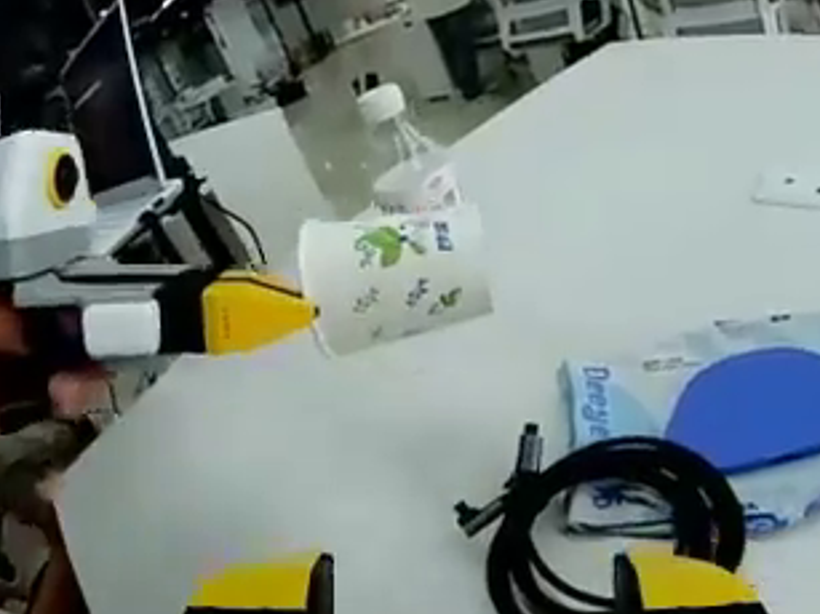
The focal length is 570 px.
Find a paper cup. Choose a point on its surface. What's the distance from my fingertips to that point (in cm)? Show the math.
Where the fingertips would meet: pixel (516, 549), depth ≈ 12.8 cm
Paper cup: pixel (380, 276), depth ≈ 23.5 cm
Forward = object depth − fingertip depth = 23.5 − 12.8 = 10.7 cm
Right of the fingertips ≈ -4.9 cm
Down from the fingertips ≈ -7.3 cm
Distance = √(forward² + right² + down²) = √(10.7² + (-4.9)² + (-7.3)²) = 13.8 cm
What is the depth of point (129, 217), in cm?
57.0
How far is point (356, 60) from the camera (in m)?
4.76
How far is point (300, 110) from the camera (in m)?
5.01
